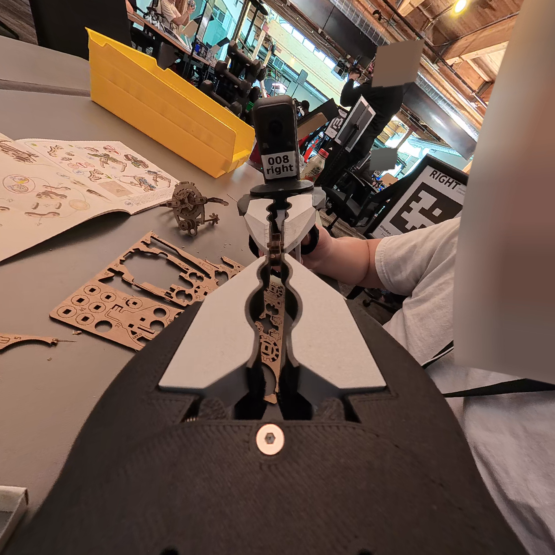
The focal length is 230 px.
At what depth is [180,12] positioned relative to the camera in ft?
12.737

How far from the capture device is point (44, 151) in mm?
268

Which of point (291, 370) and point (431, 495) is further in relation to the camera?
point (291, 370)

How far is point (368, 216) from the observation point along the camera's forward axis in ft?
7.742

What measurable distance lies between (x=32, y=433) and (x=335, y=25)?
676.0cm

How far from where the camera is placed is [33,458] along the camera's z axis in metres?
0.113

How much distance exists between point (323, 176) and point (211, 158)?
172.2 cm

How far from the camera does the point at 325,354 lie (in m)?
0.073

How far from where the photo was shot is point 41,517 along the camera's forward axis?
0.143 ft

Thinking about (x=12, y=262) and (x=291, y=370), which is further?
(x=12, y=262)

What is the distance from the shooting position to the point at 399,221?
2.615 feet

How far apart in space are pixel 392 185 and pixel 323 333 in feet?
7.898

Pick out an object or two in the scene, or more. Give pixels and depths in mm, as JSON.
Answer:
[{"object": "grey table", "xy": [45, 264], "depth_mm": 182}, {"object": "cut-out wooden strip", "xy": [269, 333], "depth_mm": 255}, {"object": "open instruction booklet", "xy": [60, 186], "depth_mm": 224}, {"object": "partly built model", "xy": [189, 207], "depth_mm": 289}, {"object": "yellow bin", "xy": [162, 105], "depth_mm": 432}]

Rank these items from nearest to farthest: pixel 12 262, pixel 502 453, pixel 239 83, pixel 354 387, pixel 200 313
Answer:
1. pixel 354 387
2. pixel 200 313
3. pixel 12 262
4. pixel 502 453
5. pixel 239 83

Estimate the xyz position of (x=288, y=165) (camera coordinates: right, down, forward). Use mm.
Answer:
(13, -132, 274)

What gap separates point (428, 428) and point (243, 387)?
4.9cm

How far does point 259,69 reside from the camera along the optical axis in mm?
977

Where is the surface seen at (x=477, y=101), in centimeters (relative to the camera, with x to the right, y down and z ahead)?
(393.2, -345.4, 458.0)
